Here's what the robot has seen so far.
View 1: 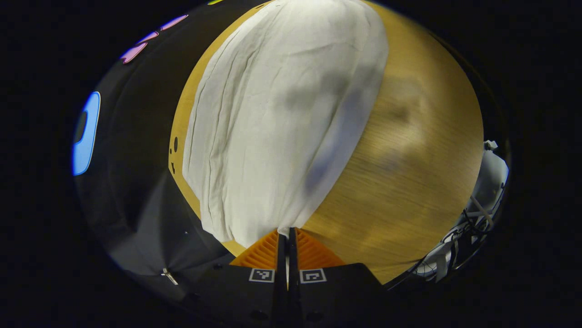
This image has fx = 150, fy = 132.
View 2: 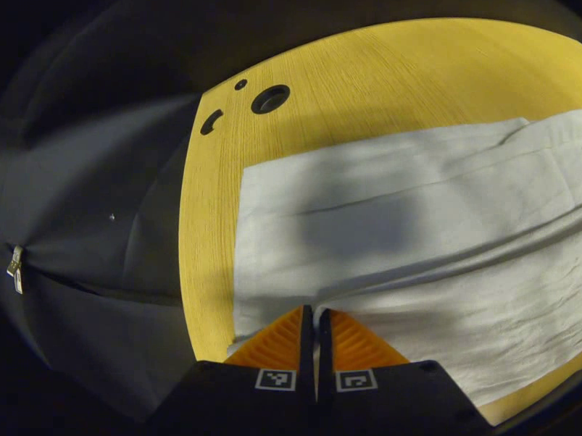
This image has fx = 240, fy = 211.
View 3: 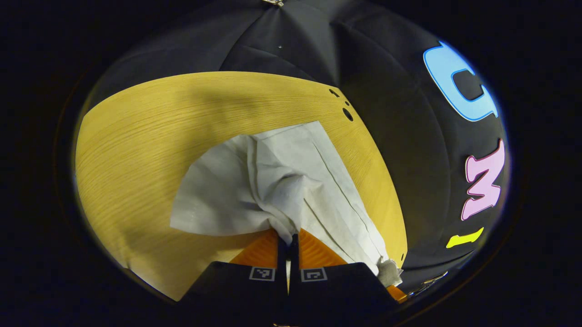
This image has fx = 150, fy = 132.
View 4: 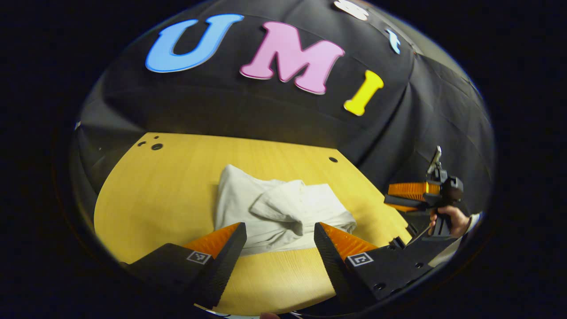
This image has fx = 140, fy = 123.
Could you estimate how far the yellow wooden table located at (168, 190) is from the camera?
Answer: 11.4 inches
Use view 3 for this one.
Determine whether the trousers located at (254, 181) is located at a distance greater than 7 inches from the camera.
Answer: nope
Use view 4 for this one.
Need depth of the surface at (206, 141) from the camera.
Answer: 22.6 inches
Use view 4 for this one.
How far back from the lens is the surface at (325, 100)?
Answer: 21.7 inches
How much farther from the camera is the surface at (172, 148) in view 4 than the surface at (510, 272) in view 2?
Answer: 14.0 inches
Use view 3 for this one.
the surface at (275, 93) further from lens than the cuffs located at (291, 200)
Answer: yep
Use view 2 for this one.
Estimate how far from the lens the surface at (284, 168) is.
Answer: 8.2 inches
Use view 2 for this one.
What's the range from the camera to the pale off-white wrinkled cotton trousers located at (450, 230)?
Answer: 5.0 inches
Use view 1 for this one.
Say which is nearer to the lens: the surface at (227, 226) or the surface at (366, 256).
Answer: the surface at (366, 256)
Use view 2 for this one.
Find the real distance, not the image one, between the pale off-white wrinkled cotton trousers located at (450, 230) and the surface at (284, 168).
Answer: 5.9 inches
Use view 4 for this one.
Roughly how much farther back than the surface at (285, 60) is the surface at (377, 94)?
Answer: 6.3 inches
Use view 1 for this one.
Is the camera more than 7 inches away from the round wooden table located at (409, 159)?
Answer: nope
